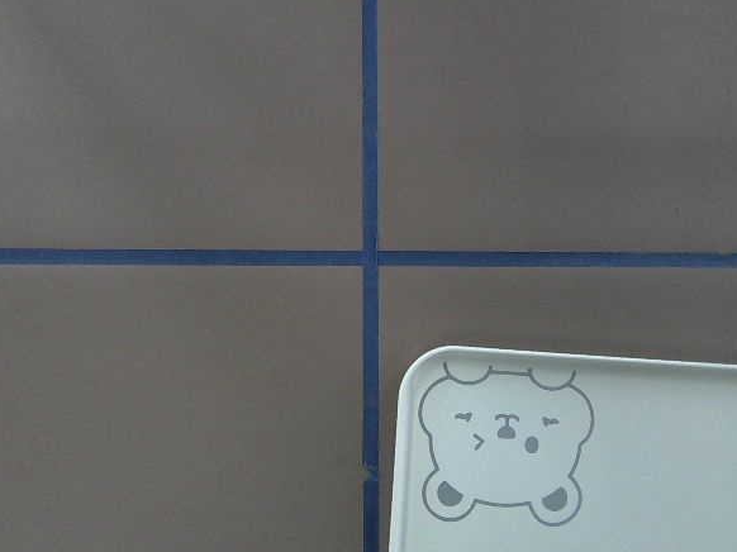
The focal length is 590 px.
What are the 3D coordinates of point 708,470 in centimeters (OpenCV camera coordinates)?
(22.1, 12.7, 38.5)

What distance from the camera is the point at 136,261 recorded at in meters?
0.371

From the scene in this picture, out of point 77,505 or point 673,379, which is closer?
point 77,505

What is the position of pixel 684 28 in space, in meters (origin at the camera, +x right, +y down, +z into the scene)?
(0.216, -0.170, 0.407)

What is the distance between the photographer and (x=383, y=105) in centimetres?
38.9

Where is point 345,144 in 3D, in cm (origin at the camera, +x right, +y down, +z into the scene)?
(-1.5, -8.6, 38.5)

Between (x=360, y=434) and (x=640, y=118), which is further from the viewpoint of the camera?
(x=640, y=118)

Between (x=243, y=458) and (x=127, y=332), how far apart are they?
10.8 cm

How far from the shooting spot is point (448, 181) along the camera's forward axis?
388 millimetres

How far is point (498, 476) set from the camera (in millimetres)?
375

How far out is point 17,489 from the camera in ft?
1.167

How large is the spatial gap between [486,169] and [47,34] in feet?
0.977

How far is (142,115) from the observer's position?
37.7cm

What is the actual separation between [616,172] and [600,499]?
21.4 centimetres

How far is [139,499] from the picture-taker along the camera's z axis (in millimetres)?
360

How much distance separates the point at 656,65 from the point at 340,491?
35.3cm

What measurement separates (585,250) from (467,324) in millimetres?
93

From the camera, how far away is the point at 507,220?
1.276ft

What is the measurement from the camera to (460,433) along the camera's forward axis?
0.375 meters

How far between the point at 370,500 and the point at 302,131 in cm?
24.1
